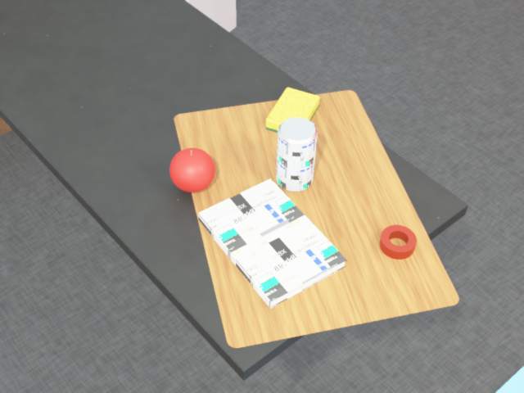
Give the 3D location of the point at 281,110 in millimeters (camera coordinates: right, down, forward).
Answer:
(37, -165, 1428)

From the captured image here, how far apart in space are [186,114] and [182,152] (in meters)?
0.19

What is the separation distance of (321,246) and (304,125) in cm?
20.6

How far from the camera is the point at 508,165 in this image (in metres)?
2.62

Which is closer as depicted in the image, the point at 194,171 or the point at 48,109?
the point at 194,171

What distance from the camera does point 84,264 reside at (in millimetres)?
2291

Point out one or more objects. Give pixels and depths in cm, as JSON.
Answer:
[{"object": "book", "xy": [271, 242], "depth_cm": 121.5}, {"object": "can", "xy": [295, 154], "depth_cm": 124.5}]

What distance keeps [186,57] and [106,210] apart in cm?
44.8

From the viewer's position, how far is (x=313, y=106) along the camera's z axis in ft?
4.72

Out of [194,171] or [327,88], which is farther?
[327,88]

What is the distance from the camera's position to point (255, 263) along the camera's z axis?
118.6 centimetres

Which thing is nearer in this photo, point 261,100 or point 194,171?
point 194,171

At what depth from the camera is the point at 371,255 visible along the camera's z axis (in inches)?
48.13

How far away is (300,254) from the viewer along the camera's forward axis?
3.938 feet

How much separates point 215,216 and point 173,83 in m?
0.39

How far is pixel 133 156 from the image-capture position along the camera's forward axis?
4.498 feet

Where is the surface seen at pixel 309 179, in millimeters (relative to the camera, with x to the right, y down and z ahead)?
(82, -29, 1304)

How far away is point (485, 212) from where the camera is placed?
97.07 inches
